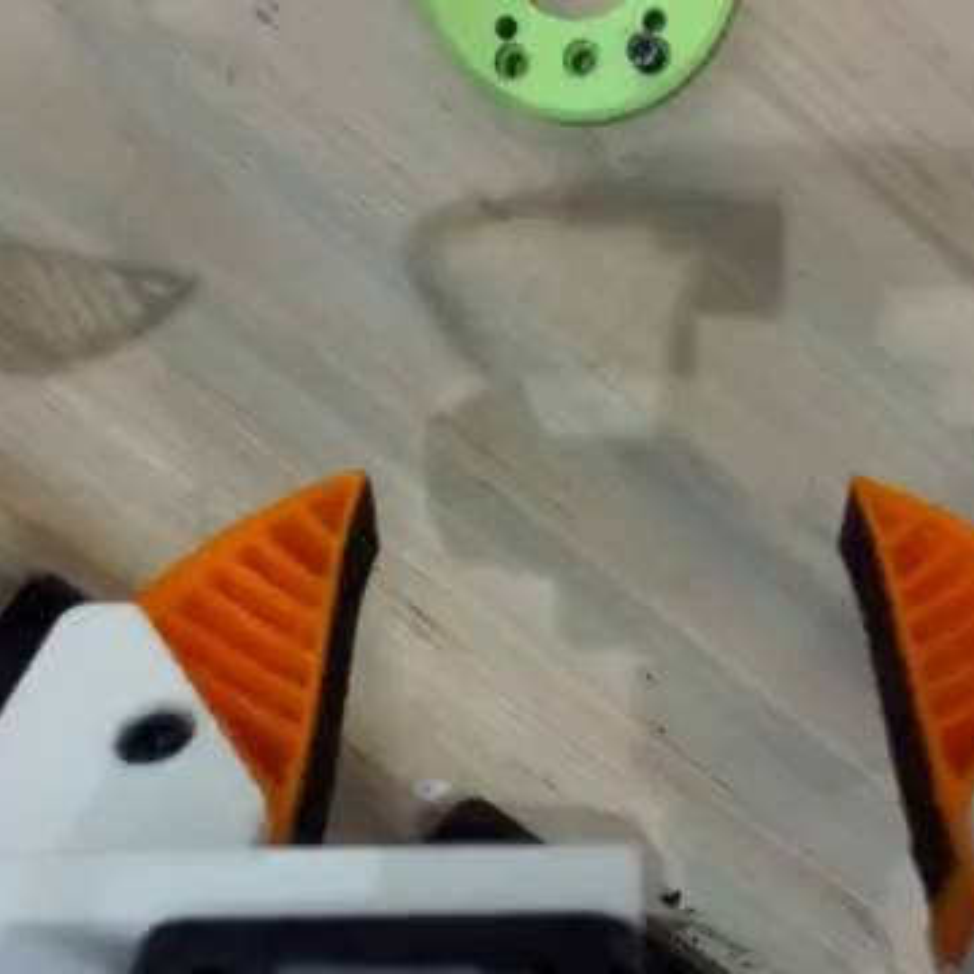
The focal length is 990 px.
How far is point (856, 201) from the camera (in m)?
0.295
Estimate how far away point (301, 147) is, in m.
0.299
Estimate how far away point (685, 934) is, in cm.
37.8
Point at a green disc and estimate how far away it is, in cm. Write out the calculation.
Position in the image: (585, 68)
Edges: (461, 62), (707, 62)
Span in pixels = 707 - 461 = 246 px
Real span ≈ 6.7 cm
Distance = focal length * real span / span in pixels = 990 * 6.7 / 246 = 27.0 cm
